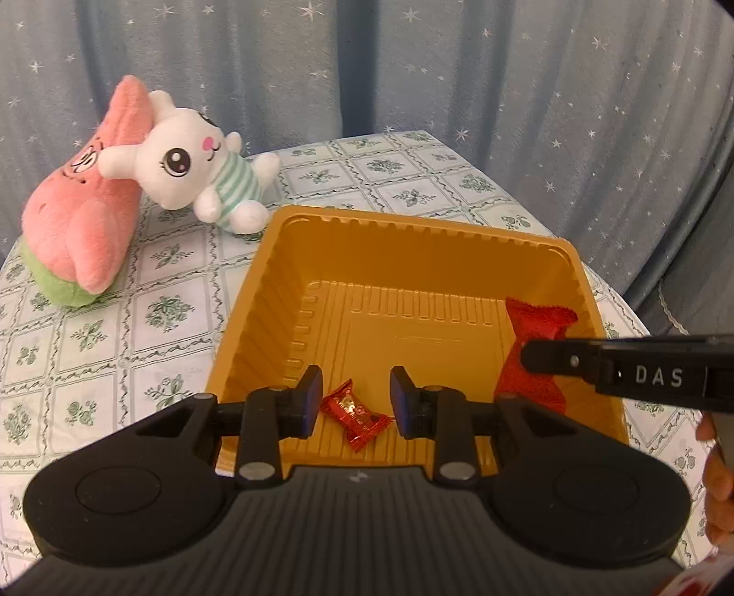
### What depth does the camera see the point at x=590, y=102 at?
0.518m or so.

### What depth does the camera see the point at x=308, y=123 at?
0.508m or so.

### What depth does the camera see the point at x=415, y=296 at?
0.311m or so.

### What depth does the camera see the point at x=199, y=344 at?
0.273m or so.

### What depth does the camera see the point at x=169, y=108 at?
0.292m or so.

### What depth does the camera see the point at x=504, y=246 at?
0.277m or so.

